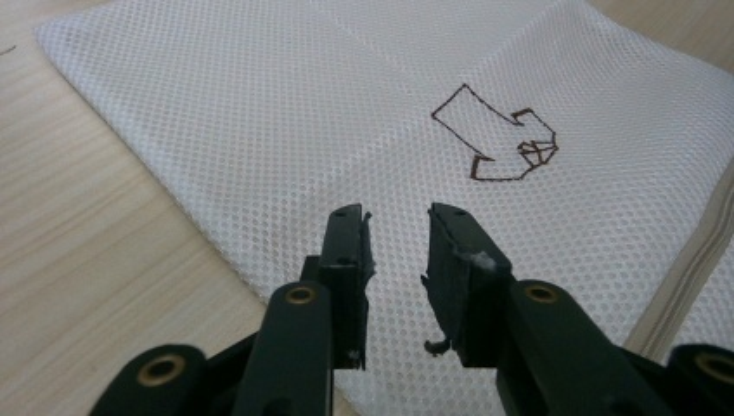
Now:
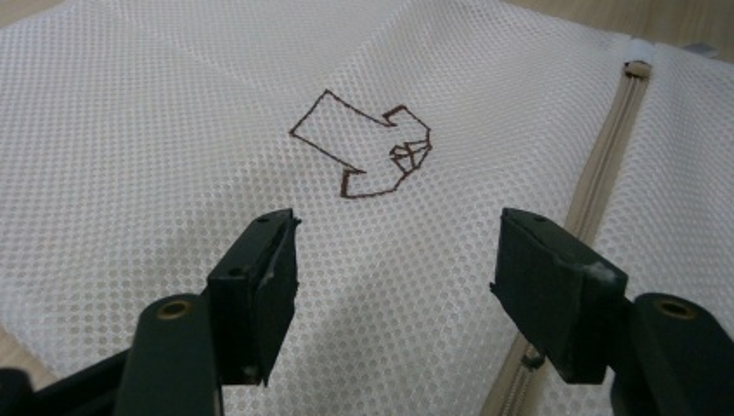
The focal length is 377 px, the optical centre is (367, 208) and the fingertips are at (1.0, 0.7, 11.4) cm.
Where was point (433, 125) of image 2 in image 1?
[558, 130]
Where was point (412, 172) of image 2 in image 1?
[539, 166]
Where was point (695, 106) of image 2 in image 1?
out of view
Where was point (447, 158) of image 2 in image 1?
[574, 159]
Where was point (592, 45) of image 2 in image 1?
[717, 83]
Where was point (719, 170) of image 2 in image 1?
out of view
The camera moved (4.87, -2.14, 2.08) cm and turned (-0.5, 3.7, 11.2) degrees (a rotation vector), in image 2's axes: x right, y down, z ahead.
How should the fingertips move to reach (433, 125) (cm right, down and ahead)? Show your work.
Same point in image 1: (558, 130)
Lens distortion: small
Corrected for the turn = (558, 130) rotated by (0.5, -3.7, -11.2) degrees = (511, 96)
Shift in x = 511 − 433 = 78 px
Pixels from centre = 511 − 367 = 144 px
Depth = (focal length × move right − pixels from centre × move ahead) / shift = (377 × 4.87 − 144 × 2.08) / 78 = (1835.99 − 299.52) / 78 = 1536.47 / 78 = 19.7 cm
Right of the camera = (x − centre x) × depth / focal length = (433 − 367) × 19.7 / 377 = 3.4 cm
Down from the camera = (y − centre y) × depth / focal length = (125 − 208) × 19.7 / 377 = -4.3 cm
From the fingertips = (right, down, depth) − fingertips = (3.4, -4.3, 19.7) − (1.0, 0.7, 11.4) = (2.4, -5.0, 8.3) cm
Is that point where the fingertips would close? no
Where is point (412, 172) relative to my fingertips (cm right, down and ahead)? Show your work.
Same point in image 1: (539, 166)
Lens distortion: small
Corrected for the turn = (539, 166) rotated by (0.5, -3.7, -11.2) degrees = (499, 134)
Shift in x = 499 − 412 = 87 px
Pixels from centre = 499 − 367 = 132 px
Depth = (focal length × move right − pixels from centre × move ahead) / shift = (377 × 4.87 − 132 × 2.08) / 87 = (1835.99 − 274.56) / 87 = 1561.43 / 87 = 17.9 cm
Right of the camera = (x − centre x) × depth / focal length = (412 − 367) × 17.9 / 377 = 2.1 cm
Down from the camera = (y − centre y) × depth / focal length = (172 − 208) × 17.9 / 377 = -1.7 cm
From the fingertips = (right, down, depth) − fingertips = (2.1, -1.7, 17.9) − (1.0, 0.7, 11.4) = (1.1, -2.4, 6.5) cm
Is that point where the fingertips would close? no
